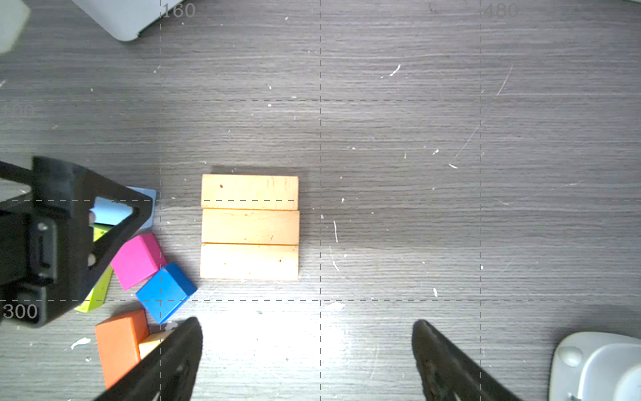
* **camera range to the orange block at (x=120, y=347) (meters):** 0.169
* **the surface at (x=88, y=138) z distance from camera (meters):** 0.193
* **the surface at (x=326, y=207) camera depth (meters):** 0.184
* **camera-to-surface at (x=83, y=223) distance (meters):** 0.103
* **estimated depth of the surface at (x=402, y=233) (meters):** 0.181
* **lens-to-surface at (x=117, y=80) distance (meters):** 0.193
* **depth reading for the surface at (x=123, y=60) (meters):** 0.193
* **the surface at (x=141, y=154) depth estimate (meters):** 0.191
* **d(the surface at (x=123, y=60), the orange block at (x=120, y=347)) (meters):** 0.219
